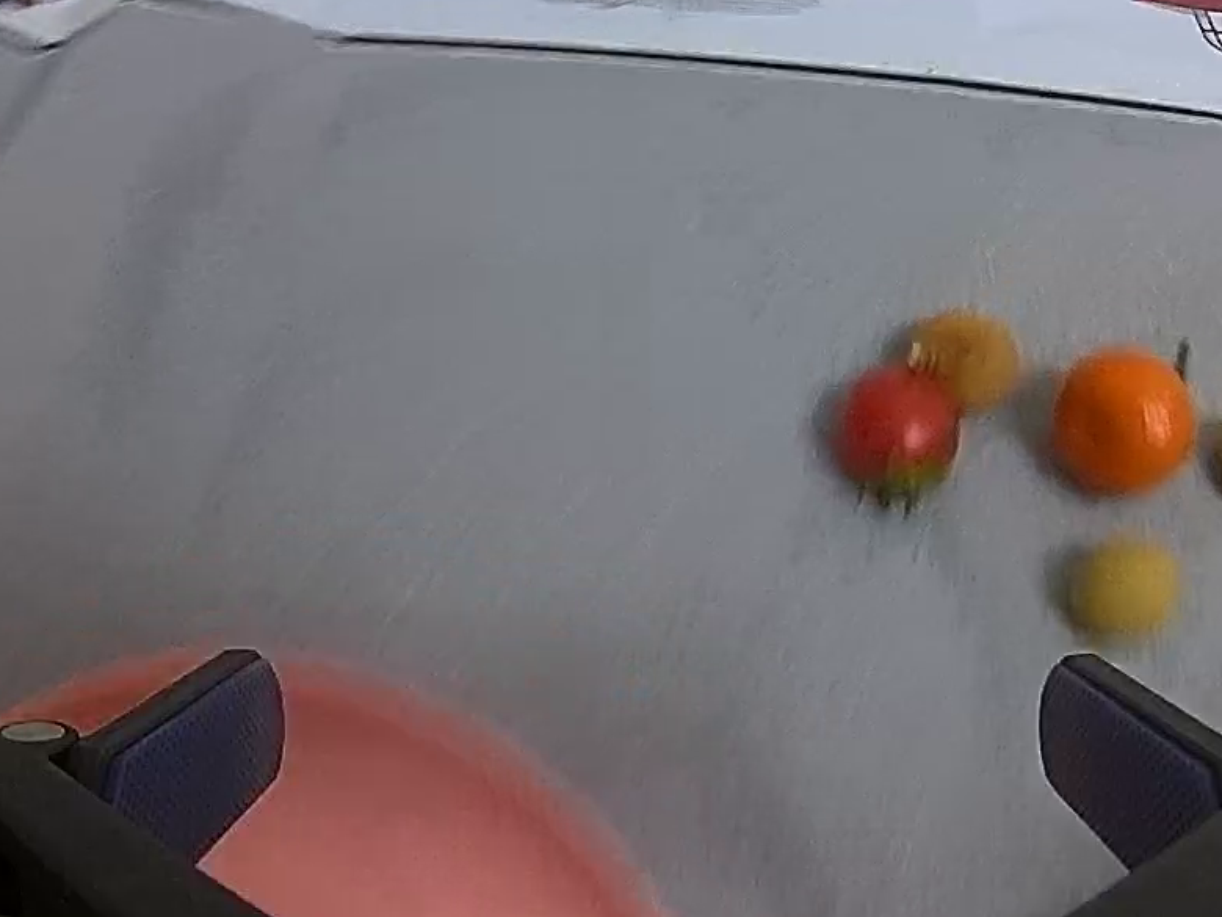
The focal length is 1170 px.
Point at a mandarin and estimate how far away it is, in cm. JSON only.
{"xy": [1120, 420], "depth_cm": 28.6}
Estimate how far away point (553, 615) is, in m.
0.280
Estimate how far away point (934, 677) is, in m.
0.274
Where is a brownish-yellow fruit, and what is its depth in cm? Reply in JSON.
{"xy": [964, 358], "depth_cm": 30.6}
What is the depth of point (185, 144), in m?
0.347
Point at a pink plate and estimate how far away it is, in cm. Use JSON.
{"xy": [451, 840], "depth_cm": 23.3}
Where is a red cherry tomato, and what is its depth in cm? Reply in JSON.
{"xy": [898, 428], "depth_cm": 29.3}
